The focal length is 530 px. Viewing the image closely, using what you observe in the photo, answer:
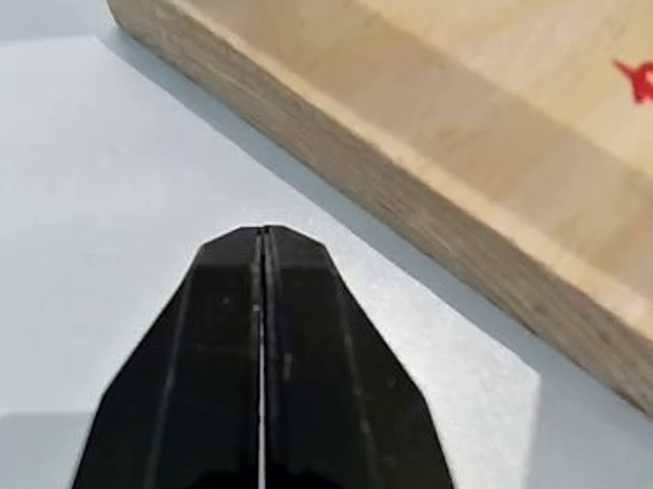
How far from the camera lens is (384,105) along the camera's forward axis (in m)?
0.11

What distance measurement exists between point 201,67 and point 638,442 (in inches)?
4.76

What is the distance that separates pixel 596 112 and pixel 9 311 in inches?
5.04

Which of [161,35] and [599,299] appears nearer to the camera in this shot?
[599,299]

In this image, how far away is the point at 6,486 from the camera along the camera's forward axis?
0.10m

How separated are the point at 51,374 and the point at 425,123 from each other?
9.2 cm

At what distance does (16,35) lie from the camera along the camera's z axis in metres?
0.13

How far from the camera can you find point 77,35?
0.13m

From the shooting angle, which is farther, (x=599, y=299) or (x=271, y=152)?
(x=271, y=152)

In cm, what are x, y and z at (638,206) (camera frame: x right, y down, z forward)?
(5.7, -0.7, 10.5)

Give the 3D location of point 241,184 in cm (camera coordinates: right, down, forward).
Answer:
(-2.0, -1.4, 12.2)

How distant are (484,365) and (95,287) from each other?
0.275 ft

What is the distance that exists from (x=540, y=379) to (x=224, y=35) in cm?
9.7

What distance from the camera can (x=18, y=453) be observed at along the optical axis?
0.328ft

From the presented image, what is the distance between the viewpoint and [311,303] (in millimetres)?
72

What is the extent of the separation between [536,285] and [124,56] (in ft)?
0.36

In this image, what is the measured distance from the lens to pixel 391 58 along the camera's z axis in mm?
112

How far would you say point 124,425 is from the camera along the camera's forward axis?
0.06m

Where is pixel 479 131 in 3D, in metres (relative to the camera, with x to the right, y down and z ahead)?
(0.030, -0.022, 0.108)

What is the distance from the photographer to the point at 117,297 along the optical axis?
0.366 ft
